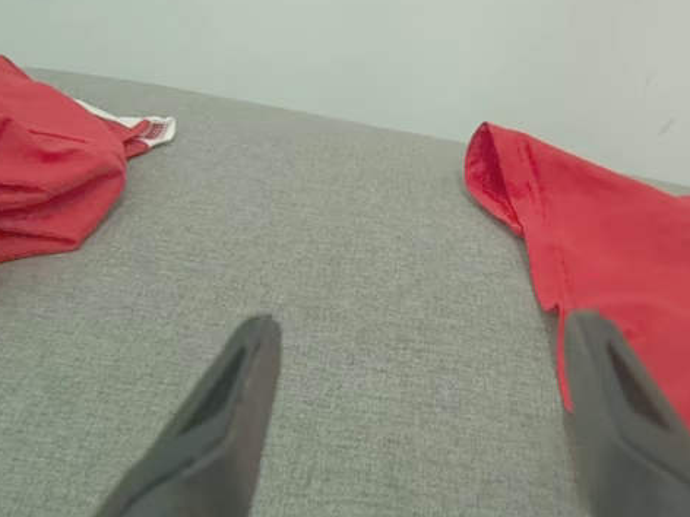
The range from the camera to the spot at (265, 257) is 30.6 cm.
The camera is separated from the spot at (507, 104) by 64.2 cm.
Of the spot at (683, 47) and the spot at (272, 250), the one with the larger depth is the spot at (683, 47).
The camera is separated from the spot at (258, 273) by 29.6 cm.
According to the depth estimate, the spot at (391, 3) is 61.5 cm from the camera.
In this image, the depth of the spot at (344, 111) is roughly 66.0 cm.
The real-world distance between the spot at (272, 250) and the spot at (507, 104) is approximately 40.0 cm.
